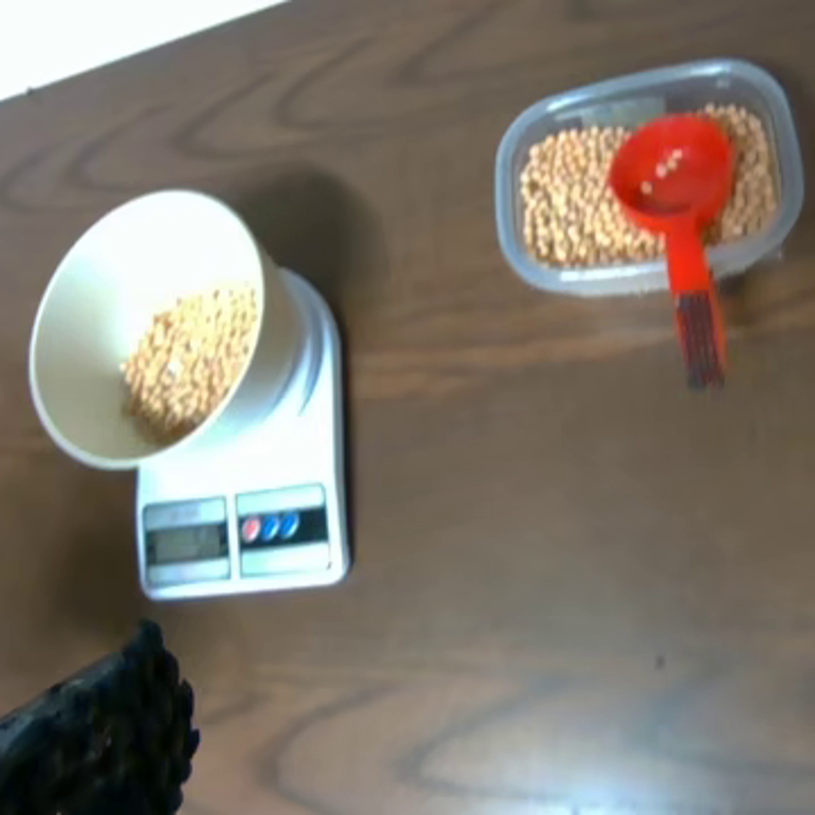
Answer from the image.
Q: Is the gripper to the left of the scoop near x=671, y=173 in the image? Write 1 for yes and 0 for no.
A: 1
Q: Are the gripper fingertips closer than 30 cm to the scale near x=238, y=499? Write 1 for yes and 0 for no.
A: 0
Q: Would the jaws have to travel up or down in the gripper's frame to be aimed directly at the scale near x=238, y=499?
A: Down.
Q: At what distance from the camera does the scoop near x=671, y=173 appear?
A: Approximately 41 cm.
